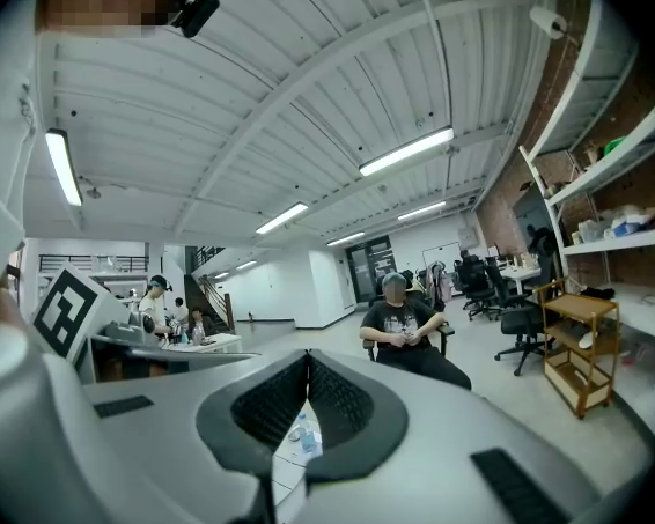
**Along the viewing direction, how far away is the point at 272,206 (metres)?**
3.15 meters

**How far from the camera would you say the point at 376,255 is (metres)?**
5.31 meters

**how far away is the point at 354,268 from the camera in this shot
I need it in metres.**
5.60 meters

